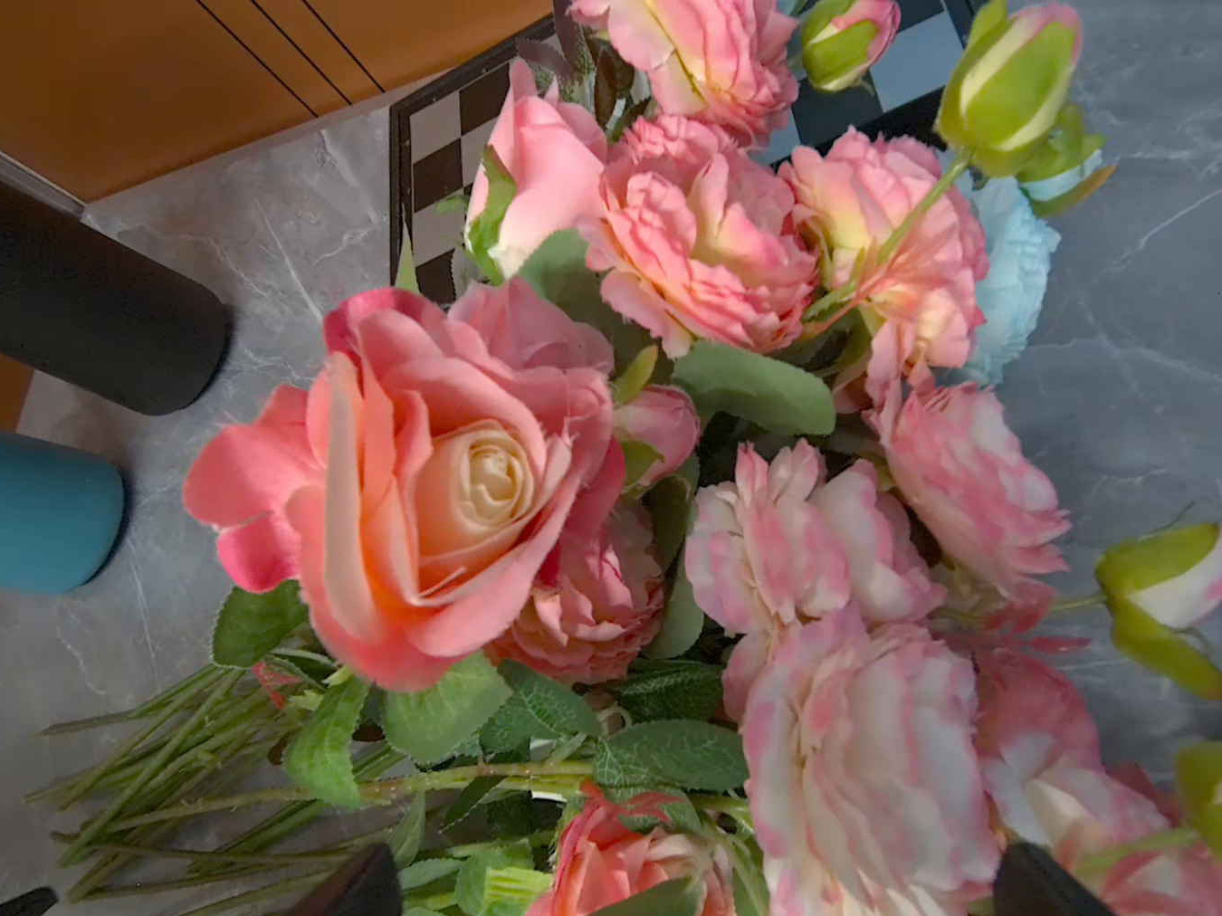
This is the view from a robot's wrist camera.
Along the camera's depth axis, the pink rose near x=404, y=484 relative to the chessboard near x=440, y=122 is closer.
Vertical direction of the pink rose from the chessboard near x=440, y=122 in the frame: down
